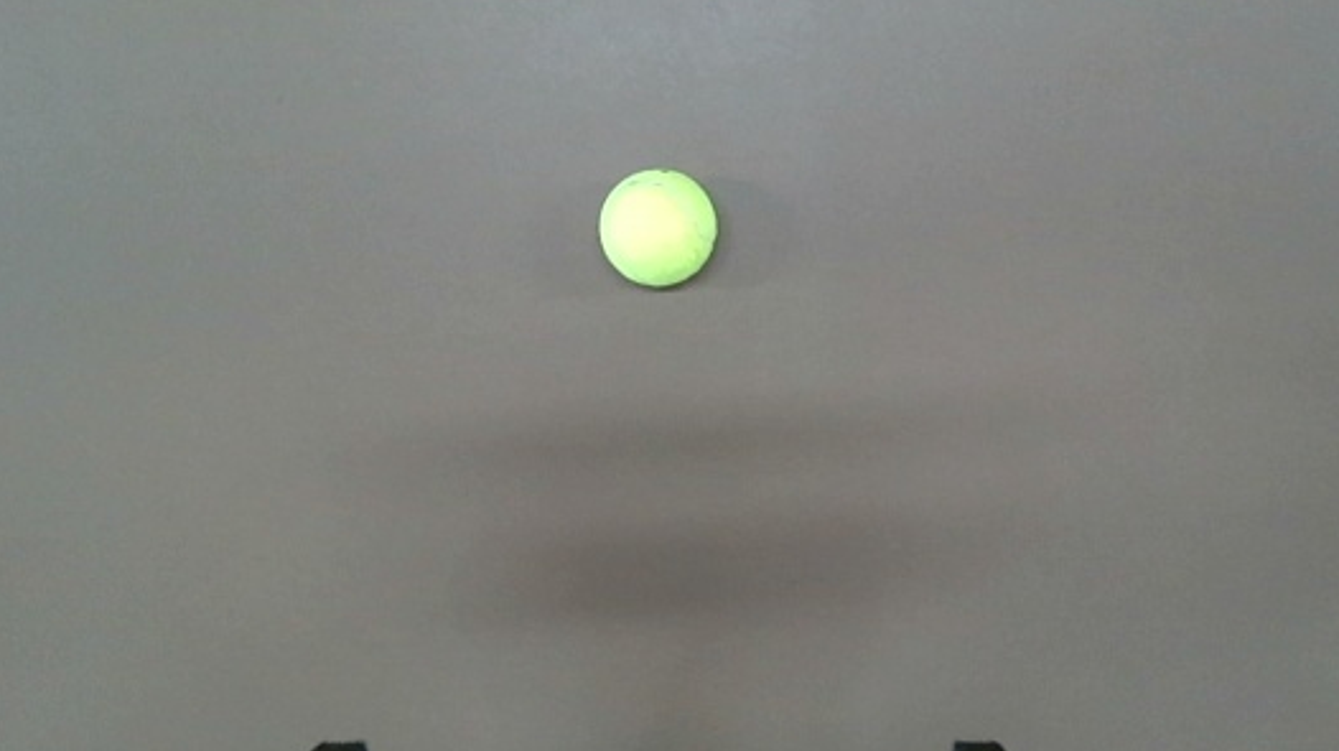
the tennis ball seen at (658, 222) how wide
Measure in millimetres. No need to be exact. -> Maybe 65mm.
